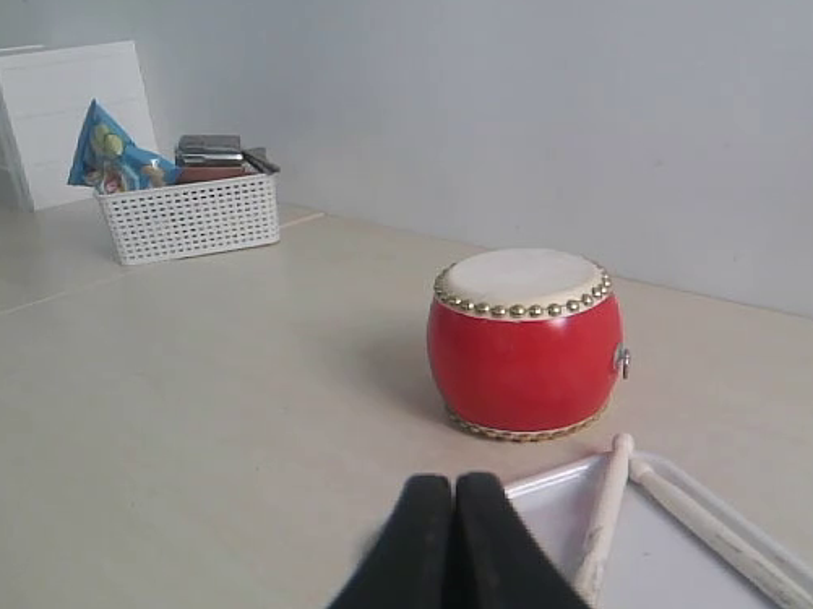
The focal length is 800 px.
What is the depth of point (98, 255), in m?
1.057
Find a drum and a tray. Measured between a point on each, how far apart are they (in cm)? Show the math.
Drum: at (524, 346), depth ~ 51.4 cm
Tray: at (672, 598), depth ~ 40.5 cm
Gap in the image plane ~ 13.7 cm
Depth gap = 51.4 - 40.5 = 10.9 cm
Total distance = sqrt(gap in the image plane**2 + depth gap**2) = sqrt(13.7**2 + 10.9**2) = 17.5 cm
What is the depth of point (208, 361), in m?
0.718
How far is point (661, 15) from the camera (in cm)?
70.6
